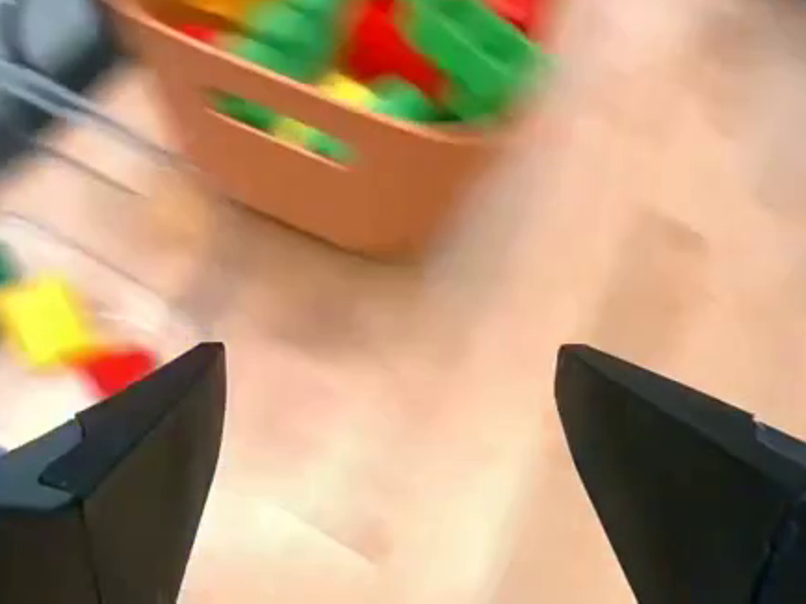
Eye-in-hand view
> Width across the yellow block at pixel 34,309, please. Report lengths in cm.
About 3.4 cm.
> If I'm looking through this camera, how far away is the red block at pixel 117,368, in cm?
About 25.1 cm.
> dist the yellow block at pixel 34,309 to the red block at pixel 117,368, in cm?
About 4.2 cm.
